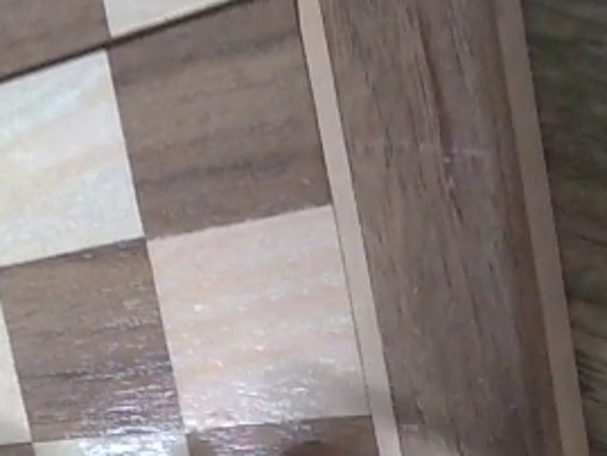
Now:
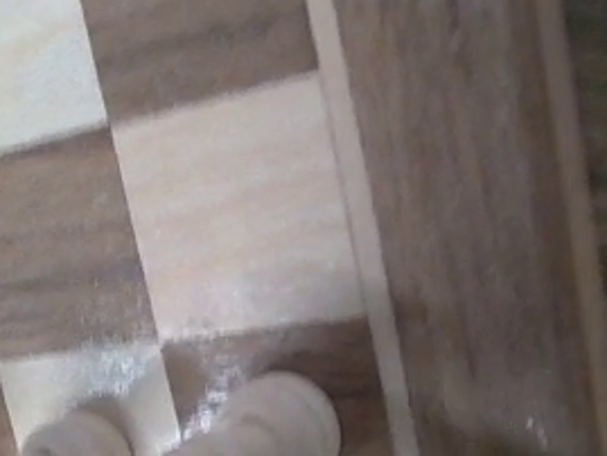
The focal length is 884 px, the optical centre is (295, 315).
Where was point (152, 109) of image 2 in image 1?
[184, 227]
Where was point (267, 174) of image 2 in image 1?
[285, 289]
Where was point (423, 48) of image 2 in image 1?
[421, 189]
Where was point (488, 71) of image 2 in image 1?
[477, 211]
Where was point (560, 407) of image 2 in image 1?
out of view
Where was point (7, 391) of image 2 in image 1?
out of view
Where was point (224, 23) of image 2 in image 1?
[250, 158]
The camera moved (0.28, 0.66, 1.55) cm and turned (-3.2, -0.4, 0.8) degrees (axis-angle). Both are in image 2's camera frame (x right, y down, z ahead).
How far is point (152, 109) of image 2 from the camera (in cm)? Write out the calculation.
Match in image 1: (184, 227)
Lens distortion: small
Without the rotation = (184, 227) rotated by (3.2, 0.4, -0.8) degrees = (188, 178)
Disparity in y = 178 - 109 = 69 px
Pixels from centre = 178 - 315 = -137 px
Depth = (focal length · move down - pixels from centre · move ahead) / disparity = (884 · 0.66 - (-137) · 1.55) / 69 = (583.44 - (-212.35)) / 69 = 795.79 / 69 = 11.5 cm
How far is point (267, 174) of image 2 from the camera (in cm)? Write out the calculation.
Match in image 1: (285, 289)
Lens distortion: small
Without the rotation = (285, 289) rotated by (3.2, 0.4, -0.8) degrees = (290, 240)
Disparity in y = 240 - 174 = 66 px
Pixels from centre = 240 - 315 = -75 px
Depth = (focal length · move down - pixels from centre · move ahead) / disparity = (884 · 0.66 - (-75) · 1.55) / 66 = (583.44 - (-116.25)) / 66 = 699.69 / 66 = 10.6 cm
